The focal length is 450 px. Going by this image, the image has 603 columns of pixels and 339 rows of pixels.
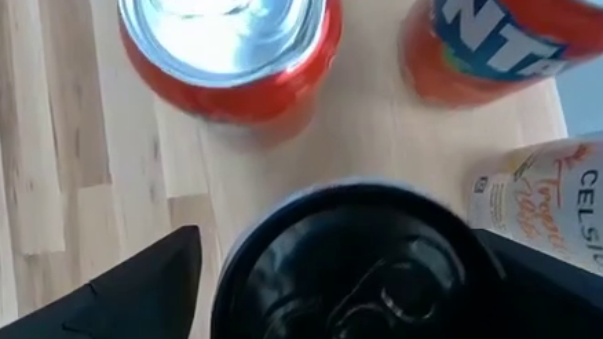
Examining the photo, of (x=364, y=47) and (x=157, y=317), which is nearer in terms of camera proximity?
(x=157, y=317)

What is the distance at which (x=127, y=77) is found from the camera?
381 mm

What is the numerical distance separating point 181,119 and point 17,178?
14.5cm

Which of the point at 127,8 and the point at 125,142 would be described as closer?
the point at 127,8

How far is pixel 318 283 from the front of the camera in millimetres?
80

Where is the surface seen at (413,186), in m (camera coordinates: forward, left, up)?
(0.237, -0.059, -0.009)

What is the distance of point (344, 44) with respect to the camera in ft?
0.788

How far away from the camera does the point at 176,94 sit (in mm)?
119

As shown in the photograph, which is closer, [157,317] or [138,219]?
[157,317]

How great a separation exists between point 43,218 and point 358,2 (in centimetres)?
30.8

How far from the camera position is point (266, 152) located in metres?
0.234

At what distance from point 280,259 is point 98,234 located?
338 mm

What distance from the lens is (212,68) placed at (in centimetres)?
11.3

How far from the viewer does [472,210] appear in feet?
0.745

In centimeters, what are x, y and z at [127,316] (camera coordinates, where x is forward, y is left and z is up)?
(6.8, 2.7, -2.2)

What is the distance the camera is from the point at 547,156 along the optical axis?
169 millimetres

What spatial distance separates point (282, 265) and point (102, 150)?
0.340 m

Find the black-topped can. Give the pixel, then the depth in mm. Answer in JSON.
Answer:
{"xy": [351, 302], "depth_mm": 79}
